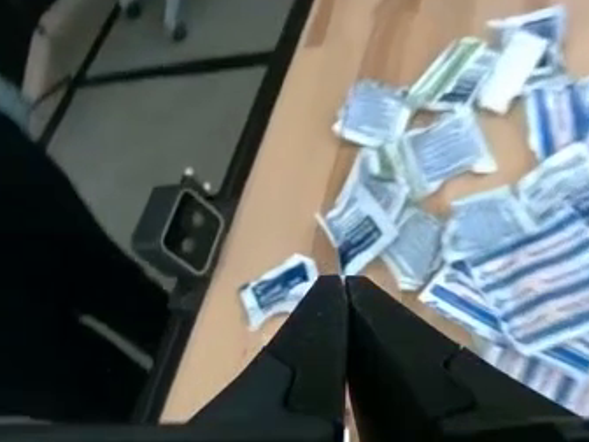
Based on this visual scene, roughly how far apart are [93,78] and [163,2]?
0.441 m

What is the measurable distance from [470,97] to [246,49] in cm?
173.0

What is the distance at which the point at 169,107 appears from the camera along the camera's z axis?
78.79 inches

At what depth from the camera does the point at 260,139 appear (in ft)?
1.378

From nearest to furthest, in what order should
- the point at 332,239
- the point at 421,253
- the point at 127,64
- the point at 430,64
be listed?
1. the point at 421,253
2. the point at 332,239
3. the point at 430,64
4. the point at 127,64

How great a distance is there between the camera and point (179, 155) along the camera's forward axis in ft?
6.034

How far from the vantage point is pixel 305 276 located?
335mm

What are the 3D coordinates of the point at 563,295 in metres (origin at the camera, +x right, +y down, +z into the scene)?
(0.124, 0.034, 0.261)

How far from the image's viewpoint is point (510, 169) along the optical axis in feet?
1.035

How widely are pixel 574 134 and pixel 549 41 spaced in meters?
0.073

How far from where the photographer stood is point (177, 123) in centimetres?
193.1

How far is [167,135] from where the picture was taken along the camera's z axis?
1.927 meters

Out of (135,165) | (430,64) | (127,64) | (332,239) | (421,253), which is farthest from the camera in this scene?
(127,64)

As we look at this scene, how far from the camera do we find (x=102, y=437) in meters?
0.034

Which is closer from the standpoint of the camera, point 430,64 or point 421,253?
point 421,253

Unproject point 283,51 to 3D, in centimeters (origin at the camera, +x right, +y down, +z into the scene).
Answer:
(-0.9, -13.9, 46.4)

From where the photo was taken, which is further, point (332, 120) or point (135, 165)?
point (135, 165)

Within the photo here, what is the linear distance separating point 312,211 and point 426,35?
0.504 feet

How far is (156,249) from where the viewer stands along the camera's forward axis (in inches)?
13.15

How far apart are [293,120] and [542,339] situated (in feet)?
0.761

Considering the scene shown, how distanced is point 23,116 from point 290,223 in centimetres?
237.7

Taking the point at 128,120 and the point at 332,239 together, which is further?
the point at 128,120

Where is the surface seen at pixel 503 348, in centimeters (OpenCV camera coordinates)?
(9.7, 5.8, 26.2)
